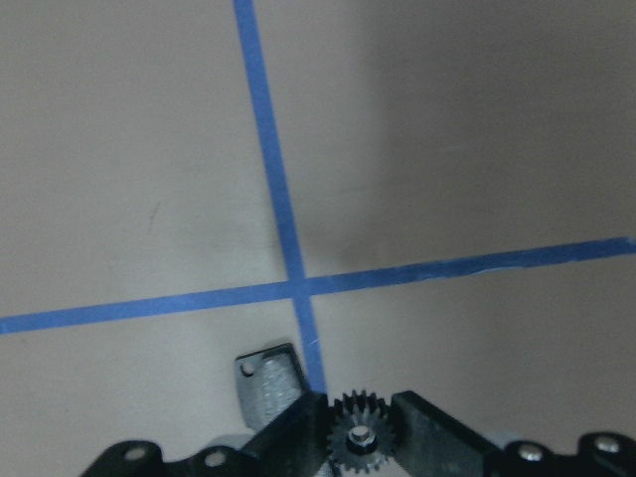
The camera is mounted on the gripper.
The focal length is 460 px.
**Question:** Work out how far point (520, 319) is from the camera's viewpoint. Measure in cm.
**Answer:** 25.2 cm

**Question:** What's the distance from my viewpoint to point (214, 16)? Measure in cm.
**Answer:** 23.2 cm

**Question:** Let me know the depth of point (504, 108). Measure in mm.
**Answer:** 235 mm

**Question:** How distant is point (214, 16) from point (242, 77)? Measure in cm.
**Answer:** 3.3 cm

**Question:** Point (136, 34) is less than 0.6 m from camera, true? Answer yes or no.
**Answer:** yes

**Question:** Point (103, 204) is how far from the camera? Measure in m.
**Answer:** 0.249 m

